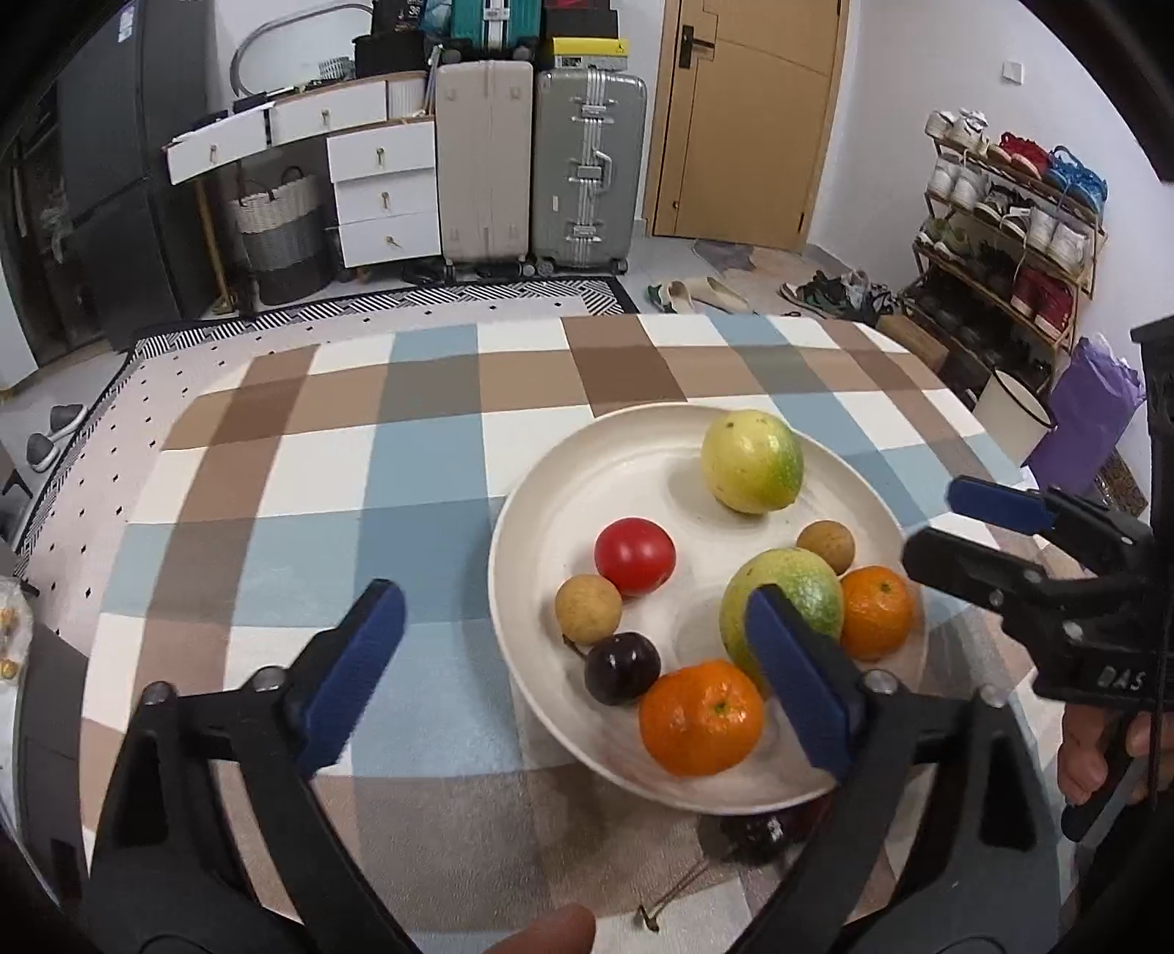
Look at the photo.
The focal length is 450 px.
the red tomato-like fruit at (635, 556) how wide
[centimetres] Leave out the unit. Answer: 3.3
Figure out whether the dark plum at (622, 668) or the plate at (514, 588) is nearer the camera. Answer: dark plum
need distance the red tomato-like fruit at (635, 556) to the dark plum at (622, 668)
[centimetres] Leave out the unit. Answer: 4.5
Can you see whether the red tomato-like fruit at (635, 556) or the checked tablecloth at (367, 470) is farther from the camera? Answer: checked tablecloth
